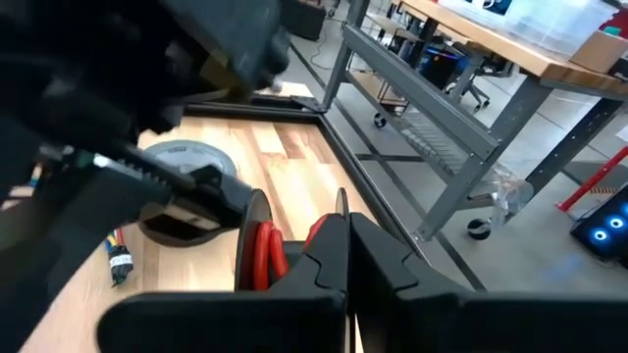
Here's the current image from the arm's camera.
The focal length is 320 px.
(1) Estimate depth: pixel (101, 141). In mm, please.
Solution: ~106 mm.
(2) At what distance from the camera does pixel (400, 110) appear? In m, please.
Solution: ~1.75 m.
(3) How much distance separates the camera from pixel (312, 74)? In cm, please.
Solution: ~305 cm.
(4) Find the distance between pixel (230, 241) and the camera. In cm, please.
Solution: ~38 cm.
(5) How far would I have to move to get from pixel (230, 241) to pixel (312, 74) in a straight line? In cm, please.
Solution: ~286 cm.
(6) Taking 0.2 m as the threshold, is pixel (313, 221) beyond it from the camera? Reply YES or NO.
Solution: YES.
